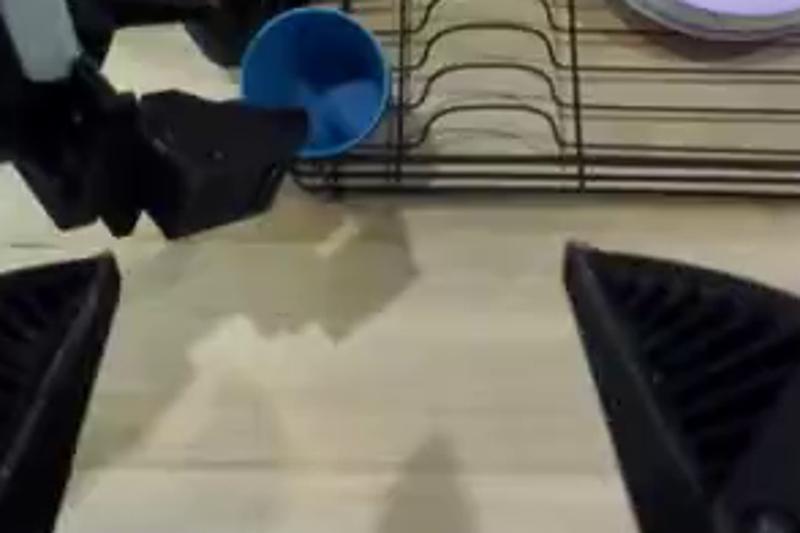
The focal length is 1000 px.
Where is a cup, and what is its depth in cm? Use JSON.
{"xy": [317, 77], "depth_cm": 56.9}
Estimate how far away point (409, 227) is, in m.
0.609
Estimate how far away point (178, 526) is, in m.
0.555
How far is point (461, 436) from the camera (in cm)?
56.0
